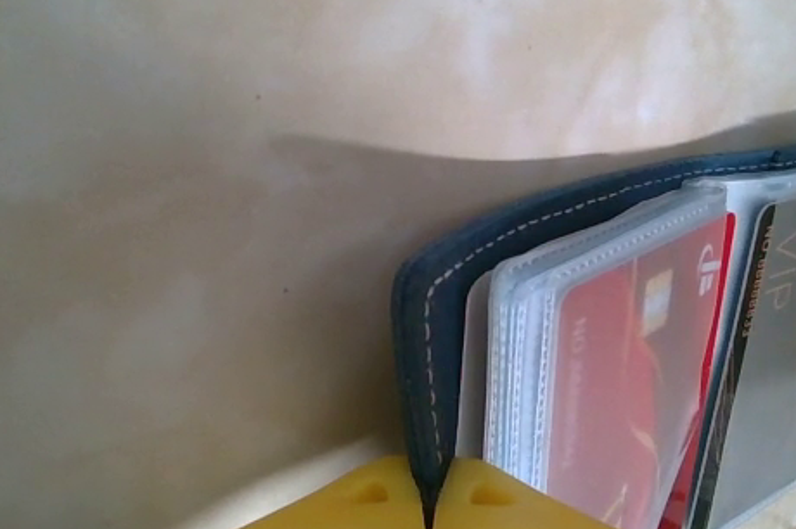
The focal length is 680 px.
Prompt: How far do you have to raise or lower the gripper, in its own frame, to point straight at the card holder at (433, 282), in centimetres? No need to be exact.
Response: 3 cm up.

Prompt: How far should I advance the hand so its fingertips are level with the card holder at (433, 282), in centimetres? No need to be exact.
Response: Approximately 1 cm.

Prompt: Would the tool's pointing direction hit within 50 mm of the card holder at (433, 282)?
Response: Yes

